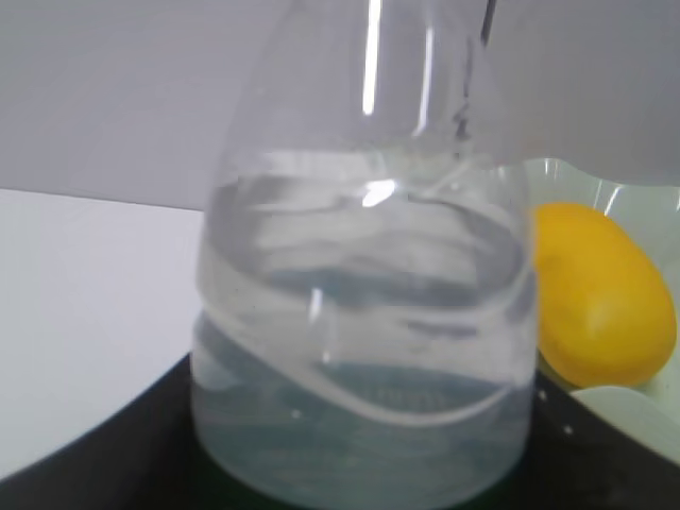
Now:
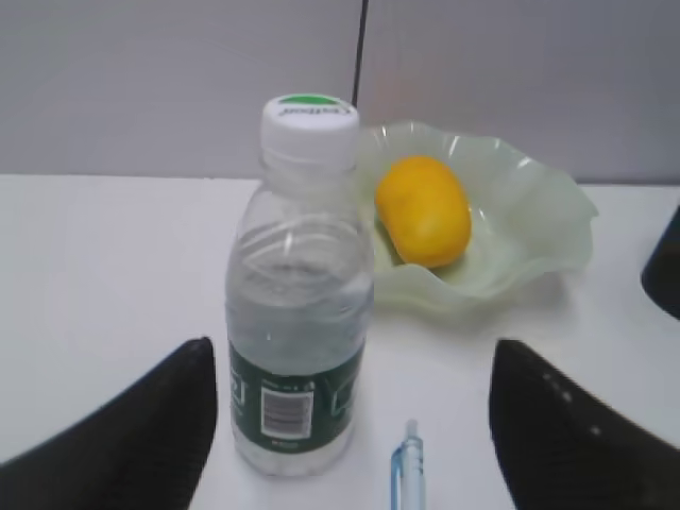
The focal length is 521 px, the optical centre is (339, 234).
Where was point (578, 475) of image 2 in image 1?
on the gripper
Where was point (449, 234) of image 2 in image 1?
[643, 332]
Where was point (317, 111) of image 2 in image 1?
out of view
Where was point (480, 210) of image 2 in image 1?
hidden
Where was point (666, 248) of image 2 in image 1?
out of view
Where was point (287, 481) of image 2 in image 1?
out of view
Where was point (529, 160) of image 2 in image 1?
out of view
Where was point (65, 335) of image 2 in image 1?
out of view
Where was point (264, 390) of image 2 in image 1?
out of view
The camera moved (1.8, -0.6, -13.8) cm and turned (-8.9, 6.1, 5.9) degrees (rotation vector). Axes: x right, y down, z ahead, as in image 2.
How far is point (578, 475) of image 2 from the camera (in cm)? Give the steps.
Match in image 1: it moves with the camera, so can't triangulate
Estimated depth ≈ 8.0 cm
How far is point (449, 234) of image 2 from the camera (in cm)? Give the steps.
Match in image 1: (643, 332)
Lens distortion: small
With the camera's turn undone = (643, 332) rotated by (8.9, -6.1, -5.9) degrees = (573, 220)
Disparity in x = 573 - 449 = 124 px
Pixels from centre = 573 - 339 = 234 px
Depth = (focal length · move right - pixels from centre · move ahead) / disparity = (521 · 1.8 - 234 · (-13.8)) / 124 = (937.8 - (-3229.2)) / 124 = 4167 / 124 = 33.6 cm
